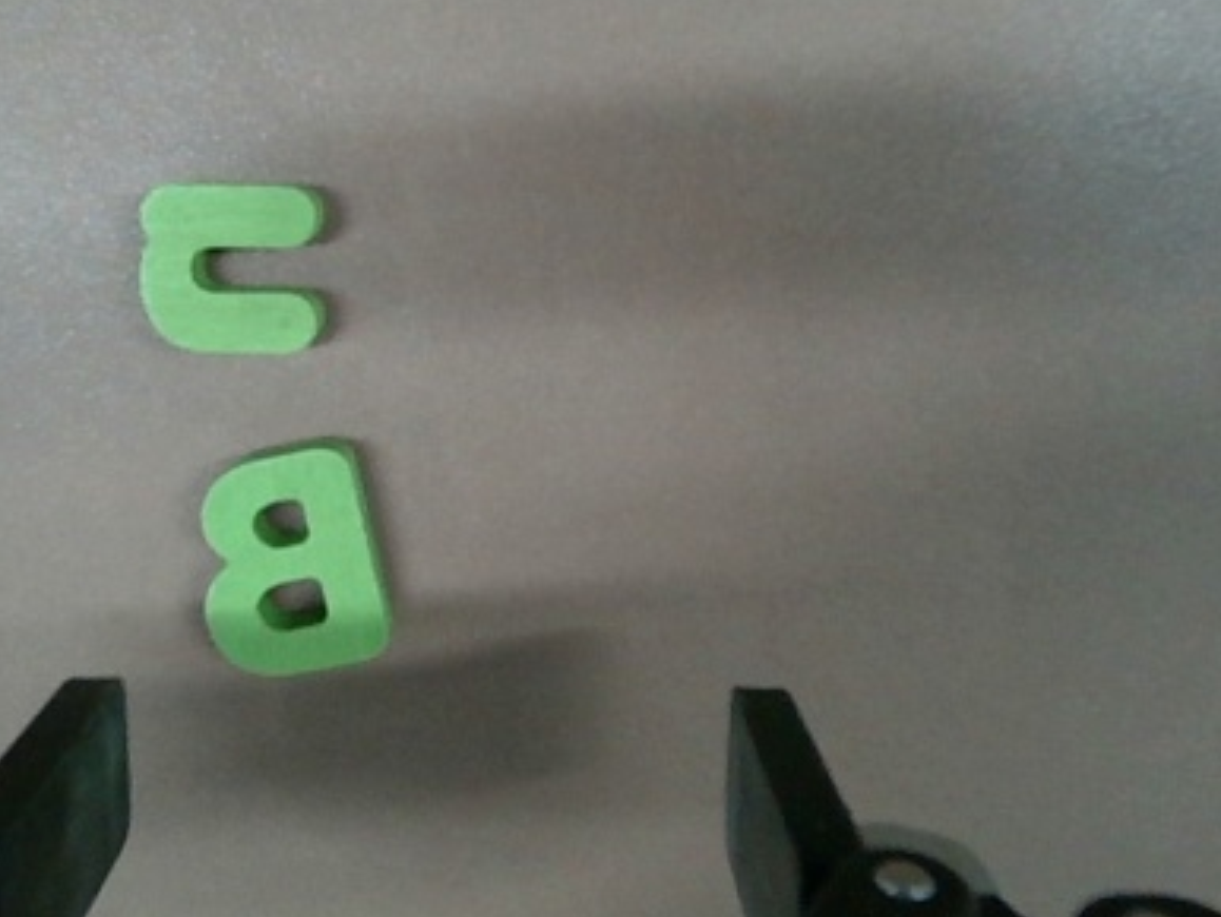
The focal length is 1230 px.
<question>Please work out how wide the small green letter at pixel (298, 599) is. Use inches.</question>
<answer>0.9</answer>
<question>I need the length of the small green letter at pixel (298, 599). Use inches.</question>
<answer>1.3</answer>
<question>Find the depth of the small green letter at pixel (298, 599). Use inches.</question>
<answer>7.0</answer>
